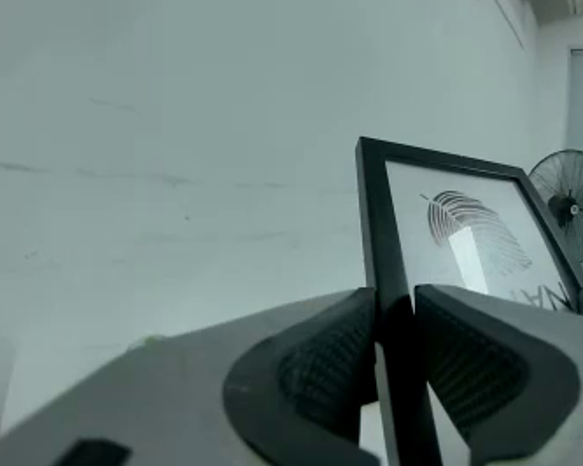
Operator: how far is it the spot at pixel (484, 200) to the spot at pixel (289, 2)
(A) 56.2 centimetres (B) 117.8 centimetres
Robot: A
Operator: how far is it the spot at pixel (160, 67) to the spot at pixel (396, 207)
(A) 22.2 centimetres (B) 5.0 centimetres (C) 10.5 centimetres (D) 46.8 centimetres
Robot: D
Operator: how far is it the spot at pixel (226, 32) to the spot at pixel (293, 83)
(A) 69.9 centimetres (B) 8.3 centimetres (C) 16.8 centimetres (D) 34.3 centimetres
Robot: C
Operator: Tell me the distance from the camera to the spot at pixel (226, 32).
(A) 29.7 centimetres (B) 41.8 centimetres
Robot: B
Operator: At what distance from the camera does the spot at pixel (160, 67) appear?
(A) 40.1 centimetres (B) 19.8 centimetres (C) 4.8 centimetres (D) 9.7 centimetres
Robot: A
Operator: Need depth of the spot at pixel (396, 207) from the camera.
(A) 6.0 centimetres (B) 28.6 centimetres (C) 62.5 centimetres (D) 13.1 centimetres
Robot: D
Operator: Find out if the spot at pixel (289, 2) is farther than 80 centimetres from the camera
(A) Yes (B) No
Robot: B
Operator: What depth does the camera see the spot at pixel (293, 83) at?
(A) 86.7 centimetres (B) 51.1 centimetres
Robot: B
